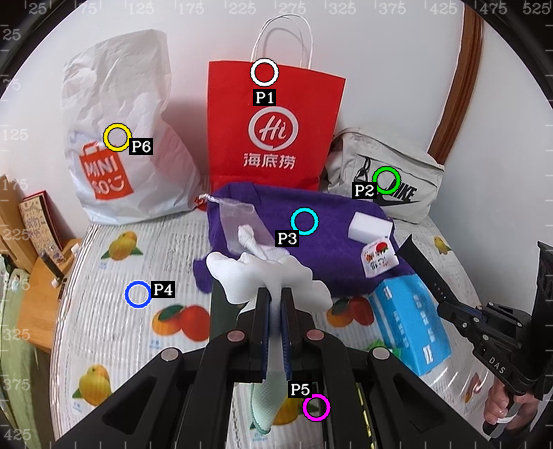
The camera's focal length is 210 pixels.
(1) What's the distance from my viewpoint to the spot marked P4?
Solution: 25.9cm.
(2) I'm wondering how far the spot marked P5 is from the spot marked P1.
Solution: 47.0cm.
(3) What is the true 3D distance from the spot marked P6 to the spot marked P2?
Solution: 50.5cm.
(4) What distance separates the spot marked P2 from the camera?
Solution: 41.2cm.
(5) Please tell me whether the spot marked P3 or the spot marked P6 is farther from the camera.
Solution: The spot marked P3.
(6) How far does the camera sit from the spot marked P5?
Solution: 19.7cm.
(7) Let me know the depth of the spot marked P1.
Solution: 25.1cm.
